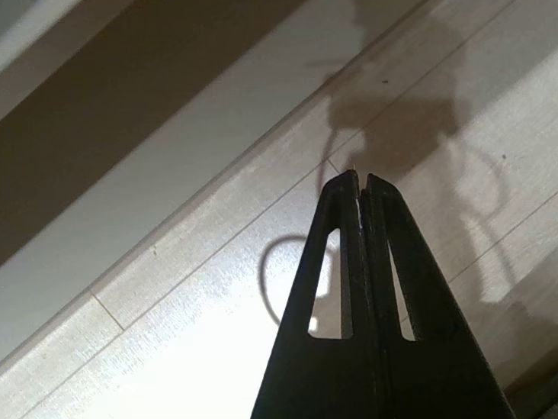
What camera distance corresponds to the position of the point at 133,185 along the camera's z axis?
19.70 inches

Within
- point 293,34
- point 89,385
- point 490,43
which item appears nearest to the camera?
point 293,34

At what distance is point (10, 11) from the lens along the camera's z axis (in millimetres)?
137

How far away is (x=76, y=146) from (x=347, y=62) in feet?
0.914

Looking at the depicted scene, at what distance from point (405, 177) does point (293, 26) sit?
0.203 metres

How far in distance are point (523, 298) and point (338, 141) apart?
0.902 ft

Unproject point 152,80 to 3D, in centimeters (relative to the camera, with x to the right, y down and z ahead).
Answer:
(-12.3, -12.6, 49.2)

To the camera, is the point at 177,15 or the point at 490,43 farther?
the point at 490,43

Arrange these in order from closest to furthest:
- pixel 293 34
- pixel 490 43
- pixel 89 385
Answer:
pixel 293 34 → pixel 490 43 → pixel 89 385

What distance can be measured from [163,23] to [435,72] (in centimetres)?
29.2

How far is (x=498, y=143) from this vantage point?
0.538 meters

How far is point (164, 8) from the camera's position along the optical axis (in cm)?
48.7

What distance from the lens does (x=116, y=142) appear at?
49.9cm

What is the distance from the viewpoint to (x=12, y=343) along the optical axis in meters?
0.521

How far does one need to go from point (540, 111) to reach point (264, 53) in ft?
1.025

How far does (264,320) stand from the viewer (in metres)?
0.570

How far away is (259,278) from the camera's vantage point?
56.9cm

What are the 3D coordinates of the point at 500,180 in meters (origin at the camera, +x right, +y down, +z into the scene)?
(0.249, -0.033, 0.539)

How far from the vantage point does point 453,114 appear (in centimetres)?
54.1

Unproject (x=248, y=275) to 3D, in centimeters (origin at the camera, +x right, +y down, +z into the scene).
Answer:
(-3.4, 7.5, 57.0)

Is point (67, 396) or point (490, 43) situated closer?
point (490, 43)

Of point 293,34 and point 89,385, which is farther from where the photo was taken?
point 89,385

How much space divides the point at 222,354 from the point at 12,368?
248mm
